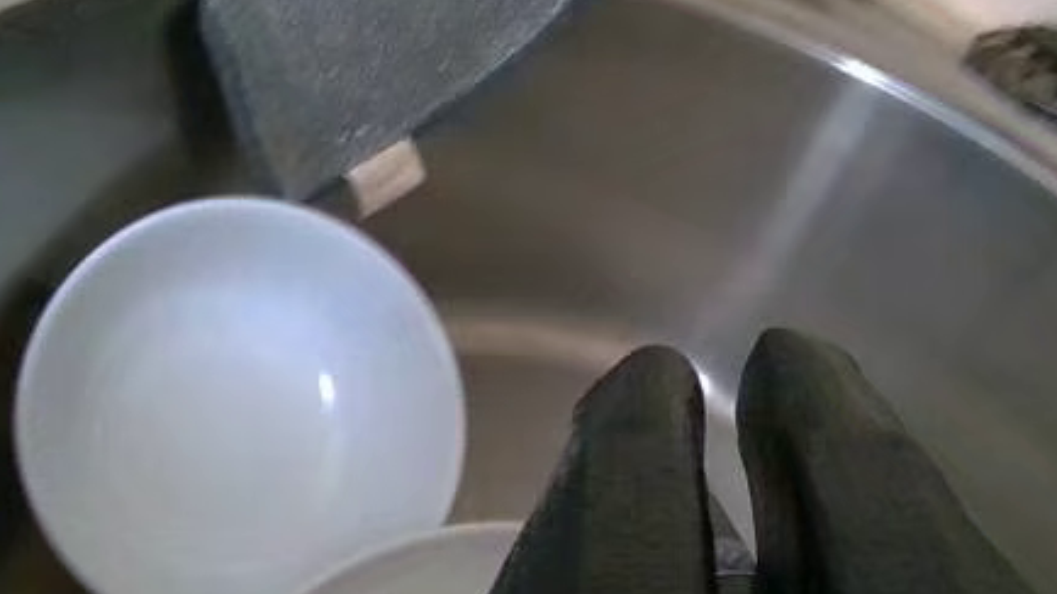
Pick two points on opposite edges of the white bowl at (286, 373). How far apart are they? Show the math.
True size: about 12.6 cm
Endpoints: (36, 518), (425, 294)
Size in the image = sqrt((425 - 36)^2 + (518 - 294)^2) = 449 px
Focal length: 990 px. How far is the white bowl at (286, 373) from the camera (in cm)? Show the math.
Distance from the camera = focal length * true size / size in the image = 990 * 12.6 / 449 = 27.8 cm
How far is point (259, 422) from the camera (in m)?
0.31
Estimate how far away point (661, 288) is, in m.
0.40
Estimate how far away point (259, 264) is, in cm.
30.5
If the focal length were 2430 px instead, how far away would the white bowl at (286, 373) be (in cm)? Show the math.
Distance from the camera = focal length * true size / size in the image = 2430 * 12.6 / 449 = 68.2 cm
